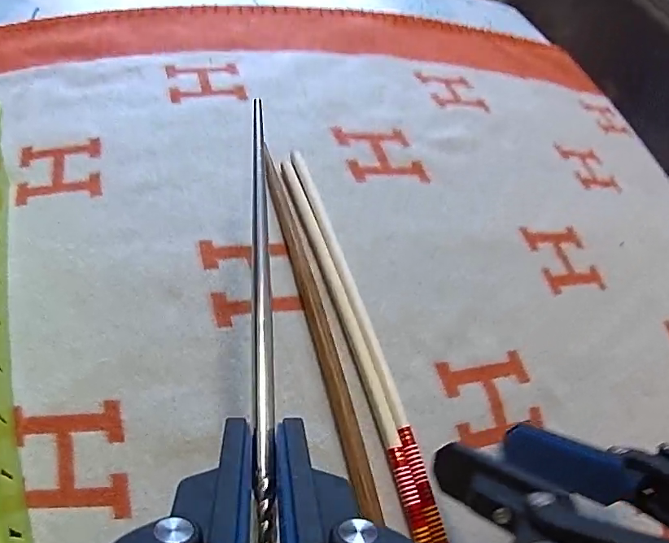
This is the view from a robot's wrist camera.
The patterned cloth at column 135, row 215 further away than the spot at column 557, row 111? Answer in JSON.

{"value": false}

What's the distance from my viewpoint to the spot at column 550, row 512, in centimetres? Answer in JSON.

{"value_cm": 11.4}

How far is the spot at column 47, row 201 from where the picture was taken, in centimetres? Answer in JSON.

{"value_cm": 21.3}

Estimate the camera's range to the spot at column 278, row 106. (in centimetres) Answer in JSON.

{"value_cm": 28.7}

Please tell me the depth of the spot at column 137, row 153 as seen from the camera. (in centimetres) Answer in JSON.

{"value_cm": 24.2}

